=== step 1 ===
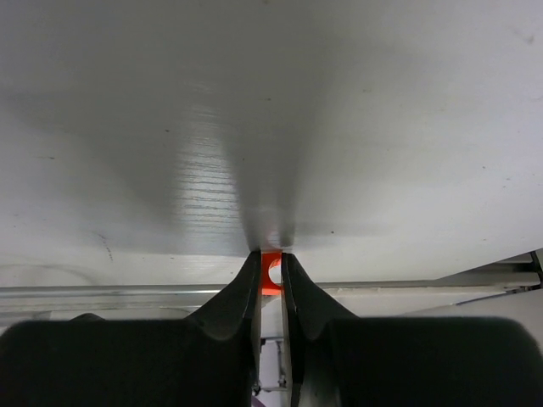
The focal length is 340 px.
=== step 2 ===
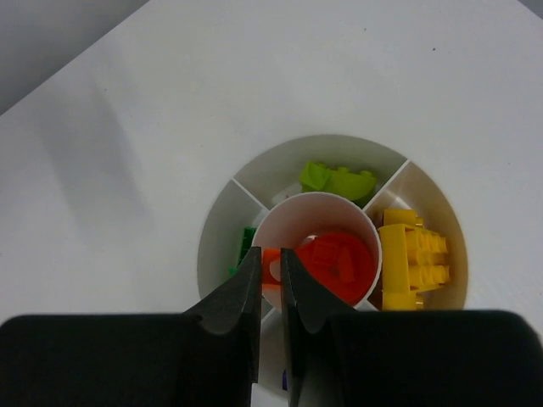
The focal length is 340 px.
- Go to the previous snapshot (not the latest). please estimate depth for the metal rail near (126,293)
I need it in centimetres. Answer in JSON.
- {"answer_cm": 20}
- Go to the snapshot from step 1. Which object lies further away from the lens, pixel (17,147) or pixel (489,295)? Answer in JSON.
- {"answer": "pixel (489,295)"}
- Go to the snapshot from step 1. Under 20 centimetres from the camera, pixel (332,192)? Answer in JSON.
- {"answer": true}
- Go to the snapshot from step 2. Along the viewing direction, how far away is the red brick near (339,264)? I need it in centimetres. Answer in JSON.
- {"answer_cm": 20}
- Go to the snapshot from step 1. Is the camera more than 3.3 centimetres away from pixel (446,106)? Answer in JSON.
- {"answer": true}
